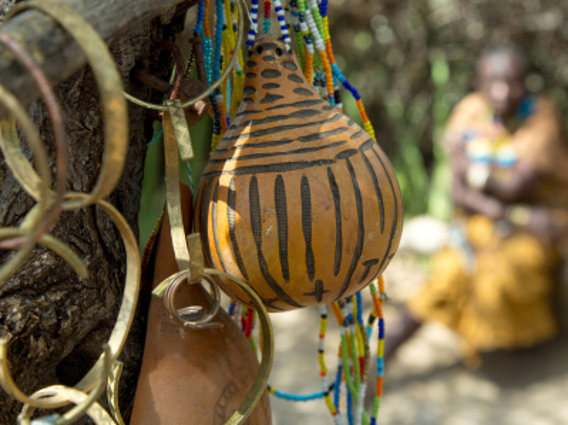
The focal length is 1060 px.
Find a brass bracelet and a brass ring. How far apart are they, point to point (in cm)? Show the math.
Brass bracelet: at (106, 94), depth ≈ 42.1 cm
Brass ring: at (12, 138), depth ≈ 43.8 cm
Difference across the image ≈ 4.5 cm
Depth difference = 43.8 − 42.1 = 1.7 cm
Straight-line distance = √(difference across the image² + depth difference²) = √(4.5² + 1.7²) = 4.8 cm
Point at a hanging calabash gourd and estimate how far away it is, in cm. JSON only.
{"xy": [296, 194], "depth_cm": 54.3}
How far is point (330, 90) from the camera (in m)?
0.635
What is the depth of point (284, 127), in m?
0.560
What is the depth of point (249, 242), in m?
0.544
